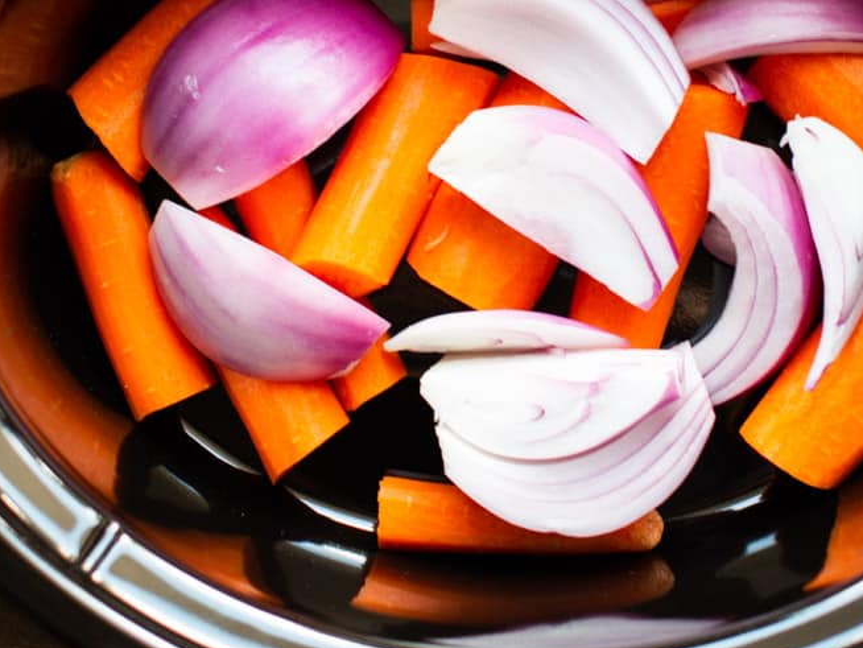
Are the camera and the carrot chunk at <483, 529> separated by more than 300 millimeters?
Yep.
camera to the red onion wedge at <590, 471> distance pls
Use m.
0.388 meters, roughly.
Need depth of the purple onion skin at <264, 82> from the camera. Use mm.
Maybe 385 millimeters.
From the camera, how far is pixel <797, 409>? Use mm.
I'd say 399 millimeters.
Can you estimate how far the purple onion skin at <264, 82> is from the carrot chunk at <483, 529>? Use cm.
Best guess: 10.8 centimeters.
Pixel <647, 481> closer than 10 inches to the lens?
Nope.
